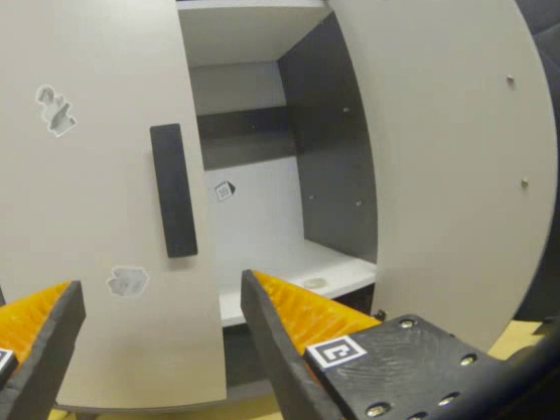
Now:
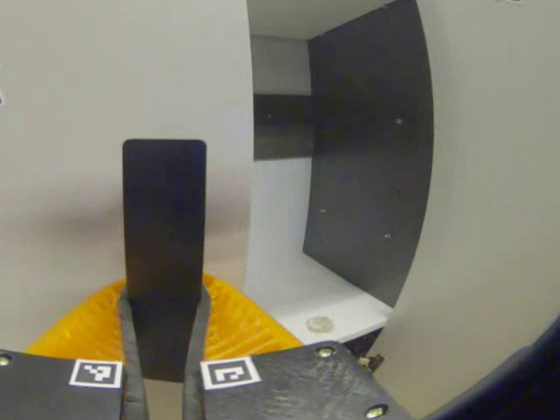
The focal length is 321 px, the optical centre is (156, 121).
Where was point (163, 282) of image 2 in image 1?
[165, 183]
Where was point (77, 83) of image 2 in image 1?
[117, 105]
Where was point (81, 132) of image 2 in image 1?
[122, 127]
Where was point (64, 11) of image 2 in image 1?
[106, 73]
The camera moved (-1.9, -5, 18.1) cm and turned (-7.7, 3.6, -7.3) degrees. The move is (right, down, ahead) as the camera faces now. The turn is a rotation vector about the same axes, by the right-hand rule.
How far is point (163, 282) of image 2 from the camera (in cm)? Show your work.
In image 1: (165, 183)
Lens distortion: too large to triangulate
Estimated depth: about 11.7 cm
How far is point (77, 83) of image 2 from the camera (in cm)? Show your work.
In image 1: (117, 105)
Lens distortion: too large to triangulate
Estimated depth: about 15.0 cm
